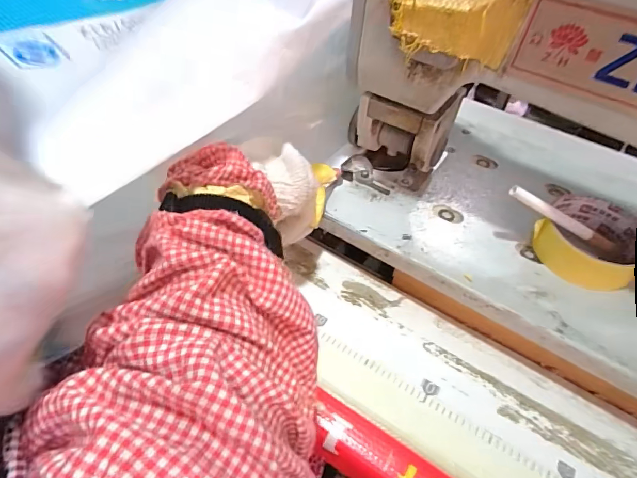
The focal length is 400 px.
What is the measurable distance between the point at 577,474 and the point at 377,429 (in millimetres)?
139

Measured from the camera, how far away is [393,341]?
0.334m

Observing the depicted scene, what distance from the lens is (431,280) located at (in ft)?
1.064

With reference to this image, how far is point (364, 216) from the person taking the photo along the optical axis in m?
0.355

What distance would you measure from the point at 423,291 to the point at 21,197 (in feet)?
1.011

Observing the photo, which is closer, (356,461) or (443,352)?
(356,461)

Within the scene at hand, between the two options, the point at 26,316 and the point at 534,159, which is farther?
the point at 534,159

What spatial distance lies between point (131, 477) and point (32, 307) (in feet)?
0.201

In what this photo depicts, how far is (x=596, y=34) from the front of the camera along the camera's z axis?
225mm

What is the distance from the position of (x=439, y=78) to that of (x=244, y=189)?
0.164 metres

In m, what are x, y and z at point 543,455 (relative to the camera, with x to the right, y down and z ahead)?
(0.158, 0.151, 0.283)

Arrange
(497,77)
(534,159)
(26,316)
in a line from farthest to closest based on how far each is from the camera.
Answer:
(534,159)
(497,77)
(26,316)

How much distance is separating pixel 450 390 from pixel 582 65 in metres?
0.236

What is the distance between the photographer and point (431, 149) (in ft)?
1.182

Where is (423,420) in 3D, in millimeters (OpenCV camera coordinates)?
(76, 131, 291)

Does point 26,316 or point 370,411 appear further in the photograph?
point 370,411

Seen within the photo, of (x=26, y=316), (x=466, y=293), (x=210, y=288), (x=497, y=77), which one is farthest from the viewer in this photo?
(x=466, y=293)

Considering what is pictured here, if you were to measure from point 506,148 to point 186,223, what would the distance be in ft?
1.242

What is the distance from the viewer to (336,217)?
352 millimetres

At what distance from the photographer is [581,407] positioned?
308 millimetres

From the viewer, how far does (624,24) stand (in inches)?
8.48

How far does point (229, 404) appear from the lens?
129 millimetres

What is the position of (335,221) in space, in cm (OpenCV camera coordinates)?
(1.5, -1.5, 35.3)
